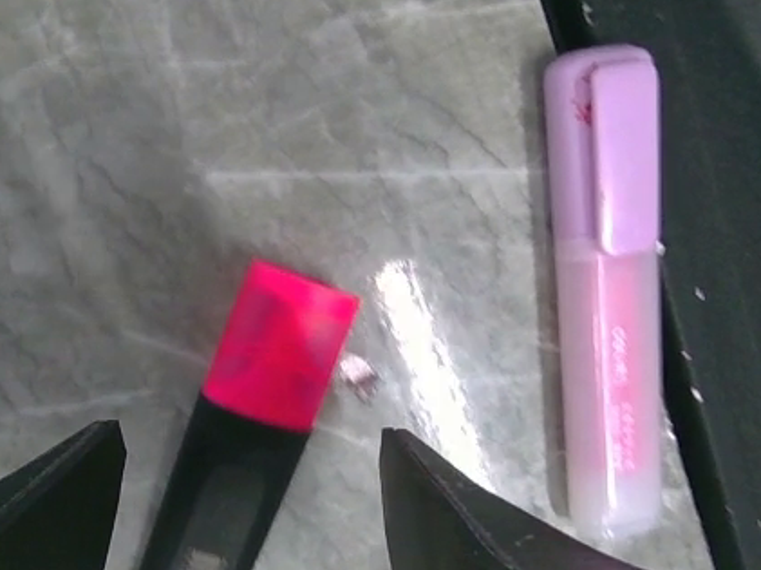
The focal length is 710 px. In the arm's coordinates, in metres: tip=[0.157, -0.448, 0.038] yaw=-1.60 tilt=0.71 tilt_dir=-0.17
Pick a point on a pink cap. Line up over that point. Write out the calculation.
Pink cap: at (281, 348)
Where the gripper would land: (247, 431)
Error right in the picture: about 0.007 m
Error up in the picture: about 0.018 m
Picture right, in the arm's axes = (cos(yaw), sin(yaw)) = (cos(-1.60), sin(-1.60)) = (-0.029, -1.000)
Picture up, in the arm's axes = (-sin(yaw), cos(yaw)) = (1.000, -0.029)
Move = error right * picture right + error up * picture up = 0.007 * (-0.029, -1.000) + 0.018 * (1.000, -0.029) = (0.018, -0.008) m
Target = tip + move = (0.157, -0.448) + (0.018, -0.008) = (0.175, -0.456) m
Distance to move = sqrt(0.018^2 + (-0.008)^2) = 0.01970 m
Lined up already (within 0.02 m)? 0.01970 < 0.02, so yes
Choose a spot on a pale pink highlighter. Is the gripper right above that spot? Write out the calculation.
Pale pink highlighter: at (604, 317)
Where the gripper would land: (247, 431)
Error right in the picture: about 0.083 m
Error up in the picture: about 0.024 m
Picture right, in the arm's axes = (cos(yaw), sin(yaw)) = (cos(-1.60), sin(-1.60)) = (-0.029, -1.000)
Picture up, in the arm's axes = (-sin(yaw), cos(yaw)) = (1.000, -0.029)
Move = error right * picture right + error up * picture up = 0.083 * (-0.029, -1.000) + 0.024 * (1.000, -0.029) = (0.022, -0.084) m
Target = tip + move = (0.157, -0.448) + (0.022, -0.084) = (0.179, -0.532) m
Distance to move = sqrt(0.022^2 + (-0.084)^2) = 0.087 m
Lined up (within 0.02 m)? 0.087 >= 0.02, so no
